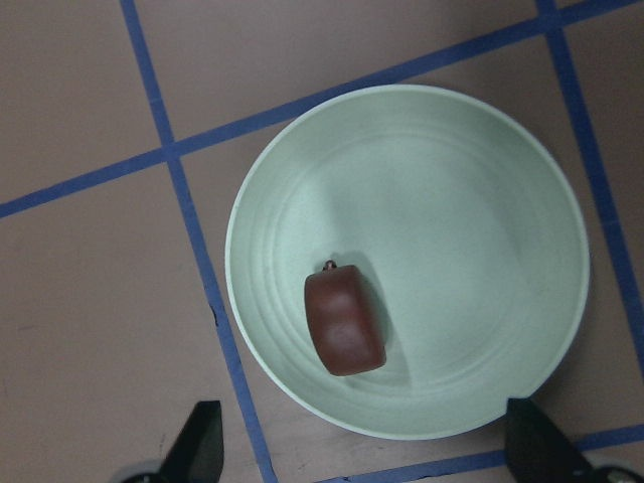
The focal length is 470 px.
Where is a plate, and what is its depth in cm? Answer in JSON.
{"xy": [415, 185], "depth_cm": 27.9}
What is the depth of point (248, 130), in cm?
29.8
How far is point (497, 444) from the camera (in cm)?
28.5
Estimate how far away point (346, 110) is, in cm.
26.8
